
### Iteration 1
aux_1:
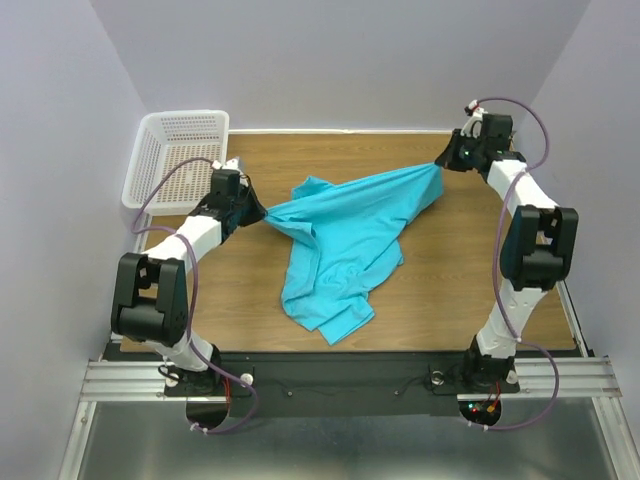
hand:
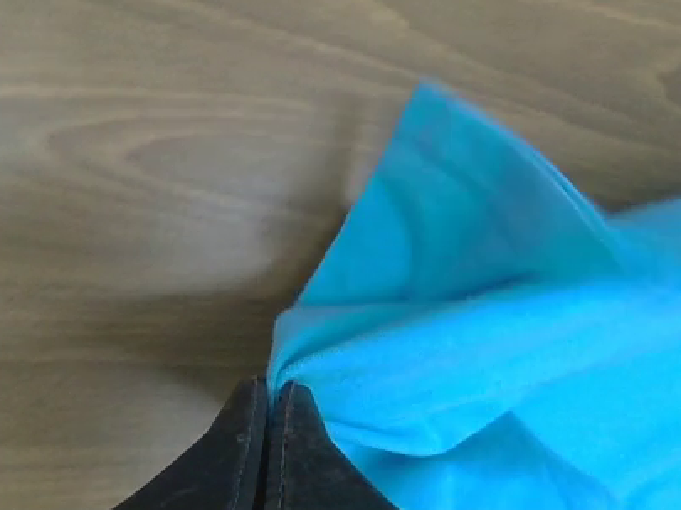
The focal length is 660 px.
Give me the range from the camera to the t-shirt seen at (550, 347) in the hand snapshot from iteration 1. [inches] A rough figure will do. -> approx. 9 inches
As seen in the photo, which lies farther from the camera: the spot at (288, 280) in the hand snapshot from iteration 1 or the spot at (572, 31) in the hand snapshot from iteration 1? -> the spot at (572, 31) in the hand snapshot from iteration 1

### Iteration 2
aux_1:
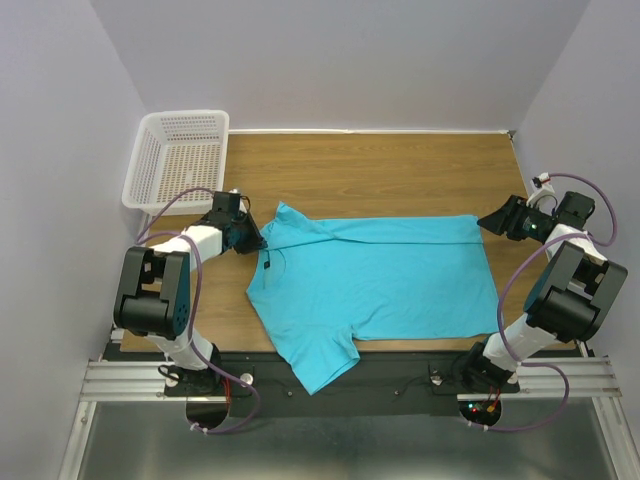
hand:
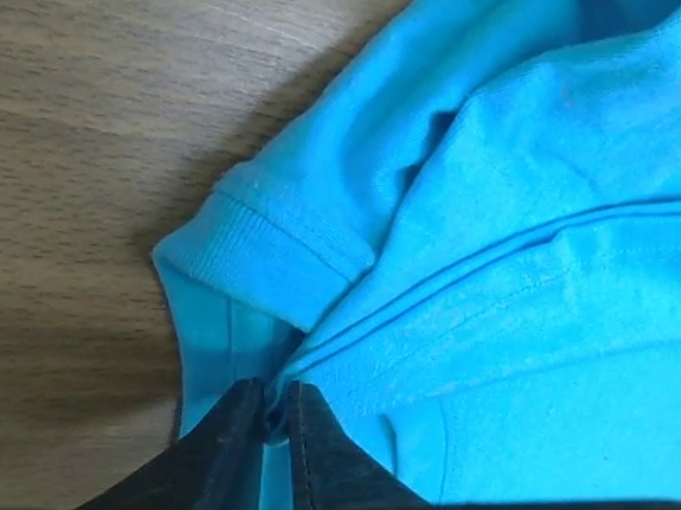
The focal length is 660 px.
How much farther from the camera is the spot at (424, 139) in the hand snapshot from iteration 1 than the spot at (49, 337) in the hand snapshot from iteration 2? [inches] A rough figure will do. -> 4 inches
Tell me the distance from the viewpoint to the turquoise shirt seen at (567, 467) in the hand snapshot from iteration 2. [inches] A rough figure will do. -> approx. 9 inches
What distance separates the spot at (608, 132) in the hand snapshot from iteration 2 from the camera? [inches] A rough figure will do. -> approx. 6 inches
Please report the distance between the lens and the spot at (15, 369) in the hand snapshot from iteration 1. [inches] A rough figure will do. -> approx. 7 inches
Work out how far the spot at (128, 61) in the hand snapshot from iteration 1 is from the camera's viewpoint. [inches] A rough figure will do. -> approx. 8 inches
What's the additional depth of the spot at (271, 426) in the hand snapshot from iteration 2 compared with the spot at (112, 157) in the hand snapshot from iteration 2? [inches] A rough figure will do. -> approx. 1 inch
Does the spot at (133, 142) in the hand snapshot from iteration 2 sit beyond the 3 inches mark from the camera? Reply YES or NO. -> YES
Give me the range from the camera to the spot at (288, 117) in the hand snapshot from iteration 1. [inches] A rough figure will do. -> approx. 9 inches
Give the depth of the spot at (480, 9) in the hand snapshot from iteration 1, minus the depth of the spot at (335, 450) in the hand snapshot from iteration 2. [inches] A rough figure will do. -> 7 inches
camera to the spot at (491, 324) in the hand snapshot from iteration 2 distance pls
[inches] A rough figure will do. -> approx. 7 inches
